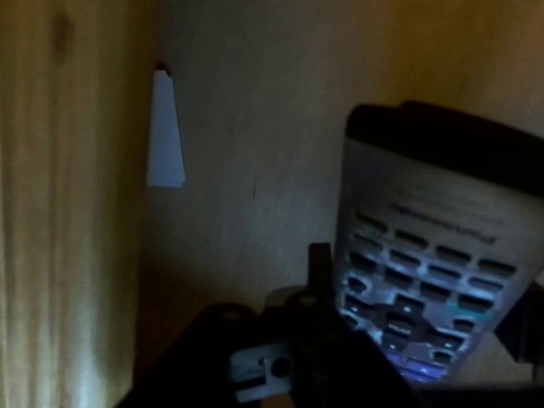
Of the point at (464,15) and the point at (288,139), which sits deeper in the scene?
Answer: The point at (288,139).
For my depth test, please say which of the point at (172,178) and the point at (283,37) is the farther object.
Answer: The point at (172,178).
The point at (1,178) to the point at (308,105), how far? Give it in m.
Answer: ~0.147 metres.
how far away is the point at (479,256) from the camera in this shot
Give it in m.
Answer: ~0.107 metres.
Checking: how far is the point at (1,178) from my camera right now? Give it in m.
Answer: ~0.097 metres.
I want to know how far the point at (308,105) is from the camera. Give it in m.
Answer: ~0.222 metres.
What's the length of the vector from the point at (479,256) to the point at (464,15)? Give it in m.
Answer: ~0.116 metres.
